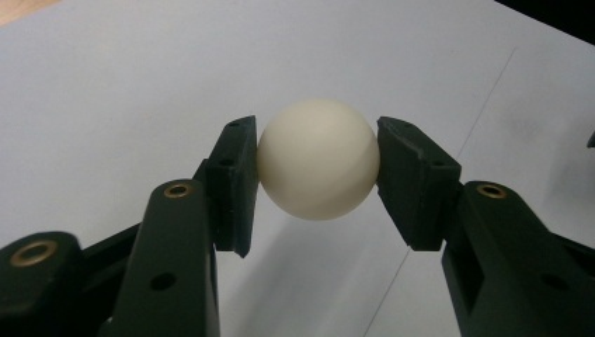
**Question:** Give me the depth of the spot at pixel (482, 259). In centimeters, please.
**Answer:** 6.4

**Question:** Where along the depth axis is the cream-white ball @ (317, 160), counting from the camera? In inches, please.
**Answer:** 3.6

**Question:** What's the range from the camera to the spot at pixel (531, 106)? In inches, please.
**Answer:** 9.4

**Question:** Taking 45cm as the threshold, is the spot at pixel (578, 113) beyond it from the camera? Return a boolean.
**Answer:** false

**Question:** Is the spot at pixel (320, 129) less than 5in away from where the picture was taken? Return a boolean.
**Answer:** true

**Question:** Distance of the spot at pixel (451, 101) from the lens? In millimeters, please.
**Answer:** 228

